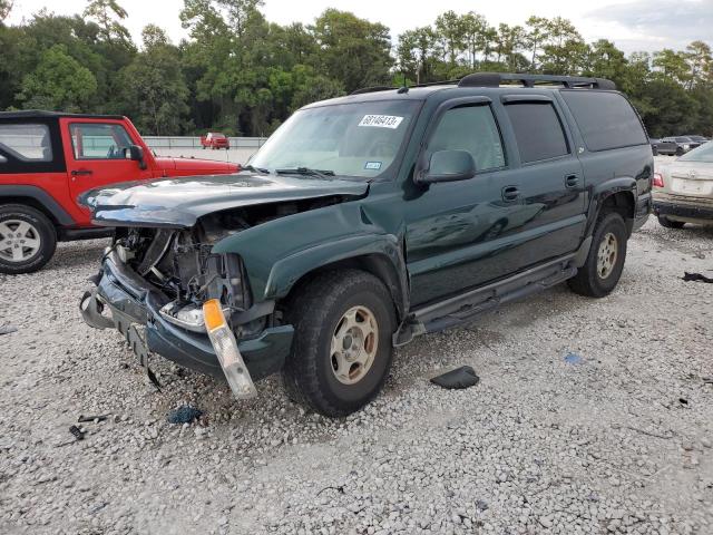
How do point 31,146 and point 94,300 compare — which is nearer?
point 94,300

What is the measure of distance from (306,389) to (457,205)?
1.59 m

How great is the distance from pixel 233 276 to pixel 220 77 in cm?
7240

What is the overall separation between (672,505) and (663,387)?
130cm

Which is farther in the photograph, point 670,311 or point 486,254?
point 670,311

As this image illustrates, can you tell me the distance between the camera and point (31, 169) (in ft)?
22.0

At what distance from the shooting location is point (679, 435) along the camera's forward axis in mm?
3035

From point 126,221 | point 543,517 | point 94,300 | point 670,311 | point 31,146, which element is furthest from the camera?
point 31,146

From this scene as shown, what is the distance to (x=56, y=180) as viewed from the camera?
6.80 metres

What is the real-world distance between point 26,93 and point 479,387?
213 feet

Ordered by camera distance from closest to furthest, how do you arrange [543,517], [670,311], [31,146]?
[543,517] → [670,311] → [31,146]

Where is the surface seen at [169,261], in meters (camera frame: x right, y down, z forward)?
(-1.17, -0.04, 3.33)

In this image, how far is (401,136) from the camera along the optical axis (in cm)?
349

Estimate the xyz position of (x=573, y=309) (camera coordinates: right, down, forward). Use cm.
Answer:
(208, 40, 511)

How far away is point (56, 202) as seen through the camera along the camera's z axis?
6.77 metres

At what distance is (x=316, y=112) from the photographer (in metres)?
4.29

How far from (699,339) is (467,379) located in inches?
86.1

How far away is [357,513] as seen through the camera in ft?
8.09

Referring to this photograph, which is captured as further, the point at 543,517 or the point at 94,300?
the point at 94,300

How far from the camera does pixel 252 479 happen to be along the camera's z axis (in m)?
2.70

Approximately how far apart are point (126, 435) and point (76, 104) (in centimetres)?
6485

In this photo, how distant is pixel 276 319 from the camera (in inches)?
113

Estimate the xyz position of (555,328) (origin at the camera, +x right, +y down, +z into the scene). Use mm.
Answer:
(1737, 530, 4652)
